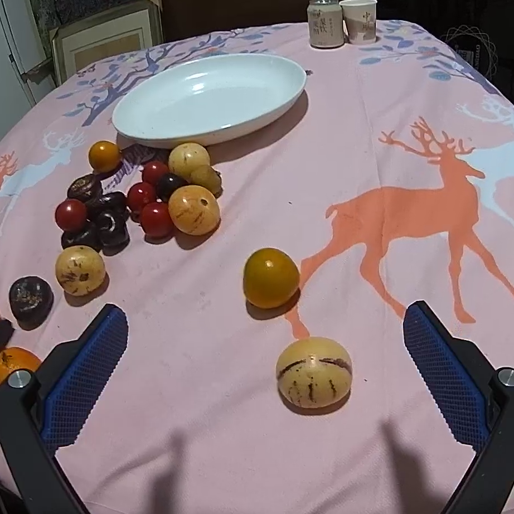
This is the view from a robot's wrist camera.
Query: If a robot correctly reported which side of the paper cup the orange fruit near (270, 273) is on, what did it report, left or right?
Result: left
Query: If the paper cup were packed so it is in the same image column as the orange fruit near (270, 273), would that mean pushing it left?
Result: yes
